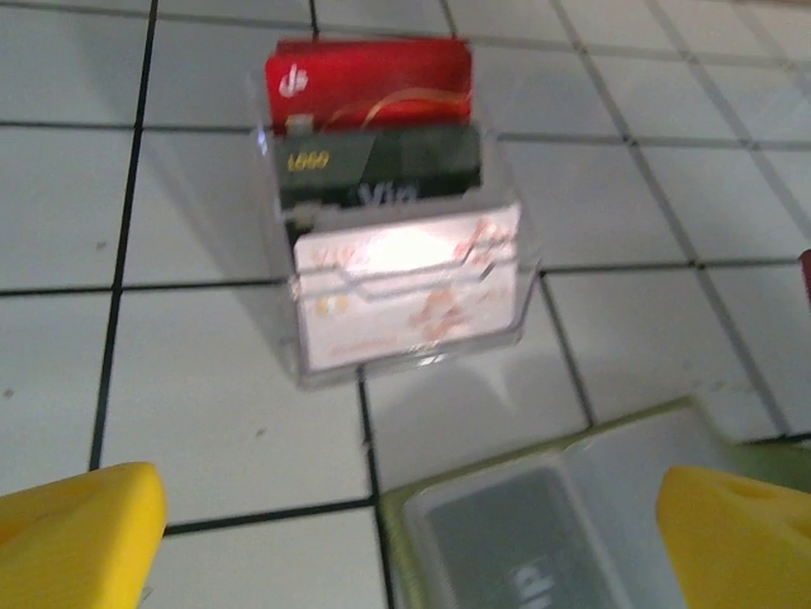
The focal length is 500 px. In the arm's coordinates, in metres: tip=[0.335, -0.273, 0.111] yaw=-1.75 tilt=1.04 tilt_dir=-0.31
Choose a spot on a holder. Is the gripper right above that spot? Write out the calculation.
Holder: at (411, 353)
Going straight down, the gripper lands at: (348, 552)
Offset right in the image ≈ 0.022 m
Offset up in the image ≈ 0.080 m
Image right, in the arm's axes = (cos(yaw), sin(yaw)) = (cos(-1.75), sin(-1.75)) = (-0.178, -0.984)
Image up, in the arm's axes = (-sin(yaw), cos(yaw)) = (0.984, -0.178)
Move = offset right · image right + offset up · image up = 0.022 · (-0.178, -0.984) + 0.080 · (0.984, -0.178) = (0.075, -0.036) m
Goal = tip + move = (0.335, -0.273) + (0.075, -0.036) = (0.410, -0.309) m
Distance to move = √(0.075² + (-0.036)²) = 0.083 m
Lined up (within 0.02 m)? 0.083 ≥ 0.02, so no
